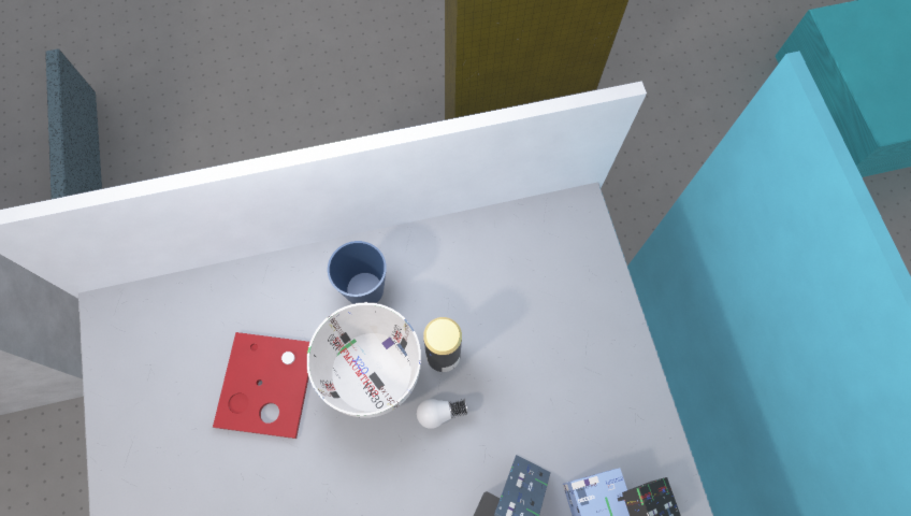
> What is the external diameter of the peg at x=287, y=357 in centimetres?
1.8 cm
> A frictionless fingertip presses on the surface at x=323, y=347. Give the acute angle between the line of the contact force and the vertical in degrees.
81°
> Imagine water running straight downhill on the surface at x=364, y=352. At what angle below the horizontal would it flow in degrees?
0°
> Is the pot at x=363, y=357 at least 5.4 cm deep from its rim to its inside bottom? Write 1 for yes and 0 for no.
1
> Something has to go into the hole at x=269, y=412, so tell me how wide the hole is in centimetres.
3.0 cm
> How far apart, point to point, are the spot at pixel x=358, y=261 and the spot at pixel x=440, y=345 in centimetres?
22.0 cm
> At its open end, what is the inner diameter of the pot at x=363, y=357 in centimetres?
15.3 cm
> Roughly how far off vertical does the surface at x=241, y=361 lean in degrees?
90°
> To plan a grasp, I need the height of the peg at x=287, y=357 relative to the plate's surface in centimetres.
0.6 cm
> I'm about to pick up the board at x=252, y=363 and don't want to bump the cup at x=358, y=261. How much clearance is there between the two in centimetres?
8.2 cm
